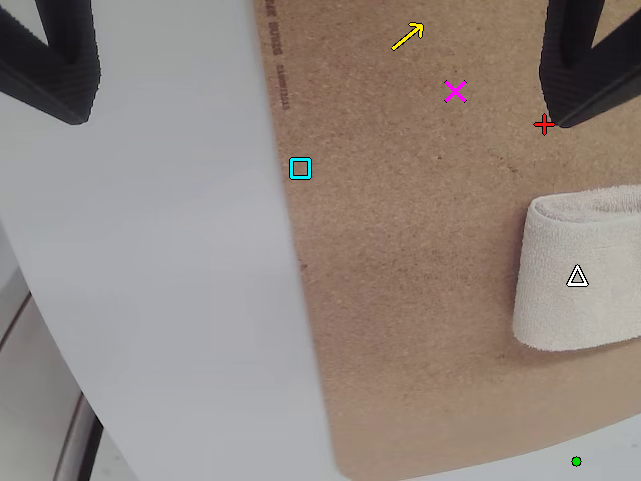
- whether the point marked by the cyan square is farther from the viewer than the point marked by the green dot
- No
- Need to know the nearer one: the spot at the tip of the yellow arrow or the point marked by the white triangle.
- It's the spot at the tip of the yellow arrow.
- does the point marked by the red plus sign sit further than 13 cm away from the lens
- Yes
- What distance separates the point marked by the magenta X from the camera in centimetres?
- Depth: 26.2 cm.
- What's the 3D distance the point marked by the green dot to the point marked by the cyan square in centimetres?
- The distance is about 41.5 cm.
